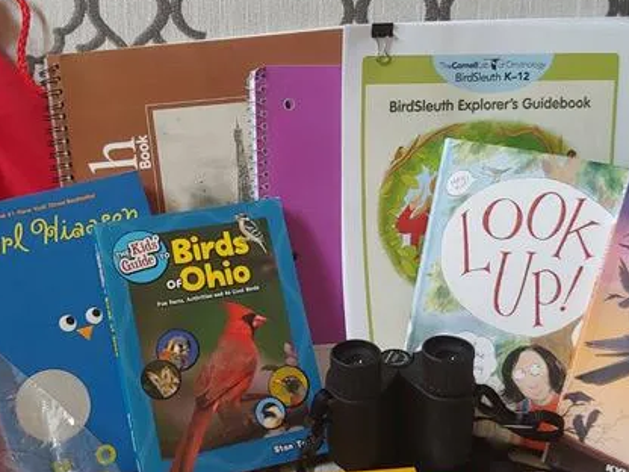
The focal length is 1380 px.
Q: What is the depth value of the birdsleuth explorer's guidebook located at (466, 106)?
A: 99.2 cm
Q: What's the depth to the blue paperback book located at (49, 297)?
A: 95.5 cm
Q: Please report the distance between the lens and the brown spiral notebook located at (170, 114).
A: 98.8 cm
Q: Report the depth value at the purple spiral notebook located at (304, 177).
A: 100.5 cm
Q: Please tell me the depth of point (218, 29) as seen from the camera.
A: 98.3 cm
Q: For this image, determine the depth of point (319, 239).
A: 101.4 cm
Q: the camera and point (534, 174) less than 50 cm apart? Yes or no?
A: No
